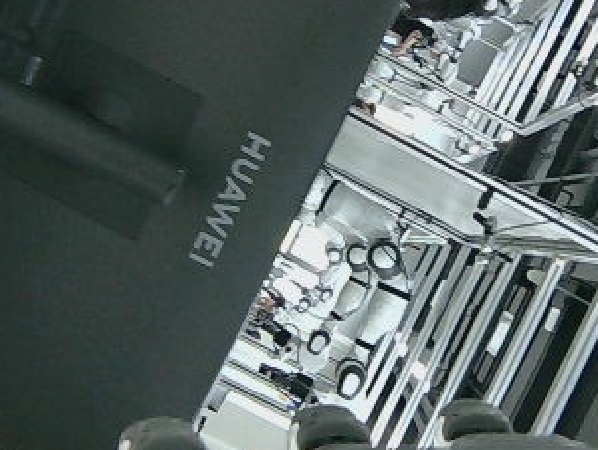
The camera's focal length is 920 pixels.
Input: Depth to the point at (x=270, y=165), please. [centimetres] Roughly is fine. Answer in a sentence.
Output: The point at (x=270, y=165) has a depth from the camera of 70 cm.
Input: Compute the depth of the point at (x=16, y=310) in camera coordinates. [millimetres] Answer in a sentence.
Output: The camera sees the point at (x=16, y=310) at a depth of 741 mm.
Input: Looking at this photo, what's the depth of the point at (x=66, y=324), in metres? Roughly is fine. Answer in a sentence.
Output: The depth of the point at (x=66, y=324) is 0.73 m.
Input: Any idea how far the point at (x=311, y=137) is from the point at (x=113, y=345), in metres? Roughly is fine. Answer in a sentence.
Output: The direct distance between the point at (x=311, y=137) and the point at (x=113, y=345) works out to 0.22 m.
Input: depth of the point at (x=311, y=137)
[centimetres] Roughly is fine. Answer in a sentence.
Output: The depth of the point at (x=311, y=137) is 69 cm.
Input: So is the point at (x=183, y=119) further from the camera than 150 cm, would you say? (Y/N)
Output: N
